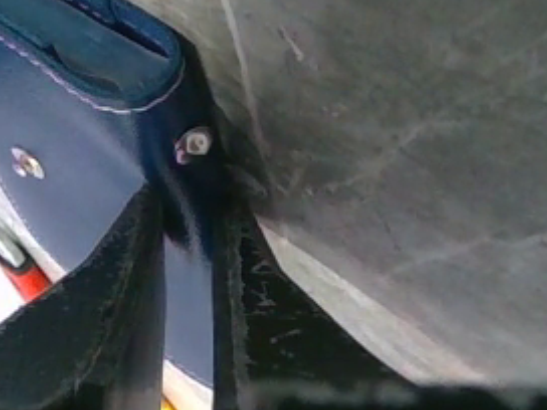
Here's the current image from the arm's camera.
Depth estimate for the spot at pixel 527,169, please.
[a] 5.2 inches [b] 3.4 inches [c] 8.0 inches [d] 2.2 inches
b
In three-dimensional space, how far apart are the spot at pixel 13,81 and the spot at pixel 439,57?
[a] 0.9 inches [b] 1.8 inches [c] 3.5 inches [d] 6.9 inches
c
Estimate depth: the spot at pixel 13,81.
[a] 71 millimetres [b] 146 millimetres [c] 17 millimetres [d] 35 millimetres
b
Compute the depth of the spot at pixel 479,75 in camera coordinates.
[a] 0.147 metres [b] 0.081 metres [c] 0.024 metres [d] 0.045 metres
b
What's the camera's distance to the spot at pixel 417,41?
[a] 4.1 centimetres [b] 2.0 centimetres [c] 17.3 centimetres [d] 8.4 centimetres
d
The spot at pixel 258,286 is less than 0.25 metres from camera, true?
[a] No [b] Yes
b
